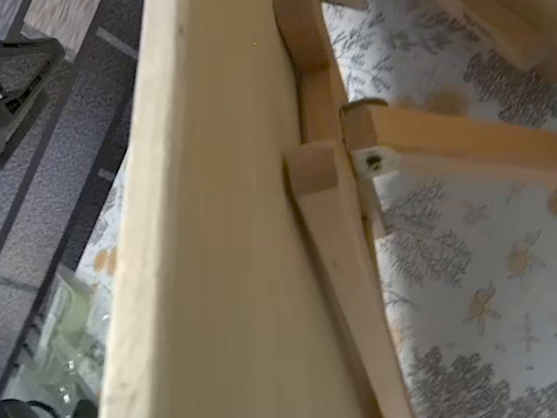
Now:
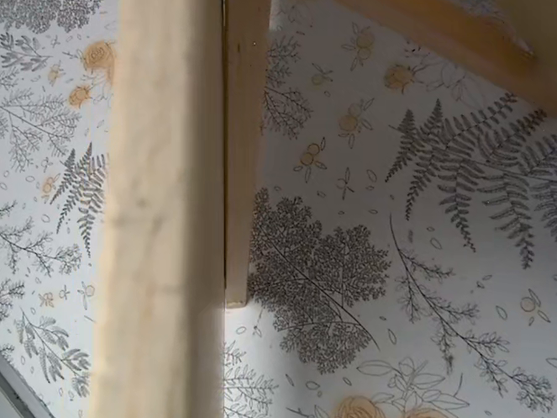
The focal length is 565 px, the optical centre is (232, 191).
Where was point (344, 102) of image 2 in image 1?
[507, 239]
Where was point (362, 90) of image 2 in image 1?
[525, 223]
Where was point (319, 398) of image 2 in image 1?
out of view
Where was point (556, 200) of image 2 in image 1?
out of view
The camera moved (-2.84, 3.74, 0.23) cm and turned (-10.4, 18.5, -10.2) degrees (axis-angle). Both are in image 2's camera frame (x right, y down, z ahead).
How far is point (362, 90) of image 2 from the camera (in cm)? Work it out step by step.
Match in image 1: (525, 223)
Lens distortion: small, but non-square pixels can throw off triangulation
Estimated depth: about 39.4 cm
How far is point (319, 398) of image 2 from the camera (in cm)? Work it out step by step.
Match in image 1: out of view, so can't triangulate
Estimated depth: about 34.5 cm
